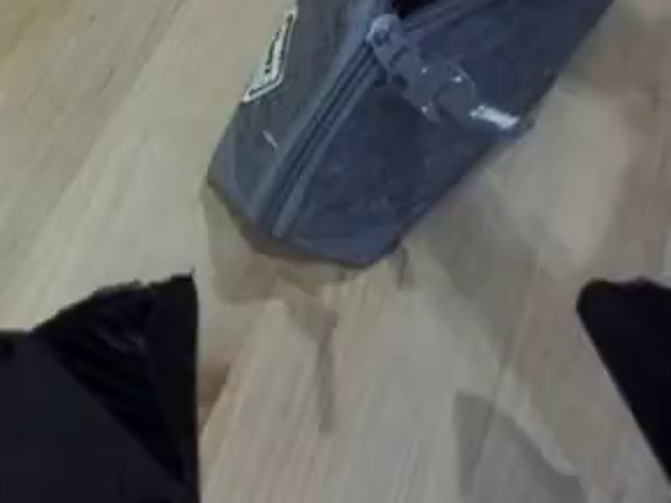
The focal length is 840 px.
The range from the camera to point x=310, y=100 is 10.7 in.
Point x=577, y=432 lies at roughly 12.4 in from the camera.
Point x=252, y=38 sits 14.8 in from the camera.
